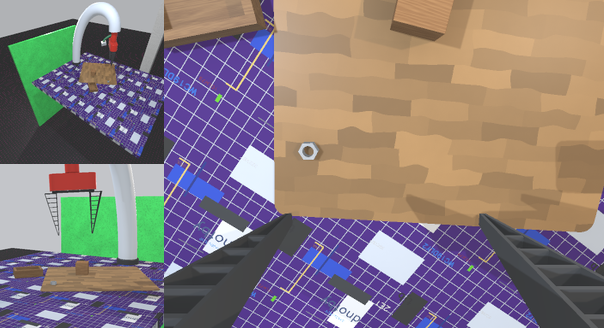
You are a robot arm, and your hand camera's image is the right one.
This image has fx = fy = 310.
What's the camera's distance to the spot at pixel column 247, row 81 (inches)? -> About 11.1 in
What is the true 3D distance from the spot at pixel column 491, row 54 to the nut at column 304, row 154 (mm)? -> About 198 mm
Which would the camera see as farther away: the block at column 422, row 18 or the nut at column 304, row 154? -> The nut
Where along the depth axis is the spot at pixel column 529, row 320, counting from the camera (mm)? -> About 362 mm
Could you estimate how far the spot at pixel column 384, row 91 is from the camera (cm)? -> About 28.8 cm
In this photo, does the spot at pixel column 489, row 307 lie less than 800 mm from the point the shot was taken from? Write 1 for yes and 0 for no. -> 1
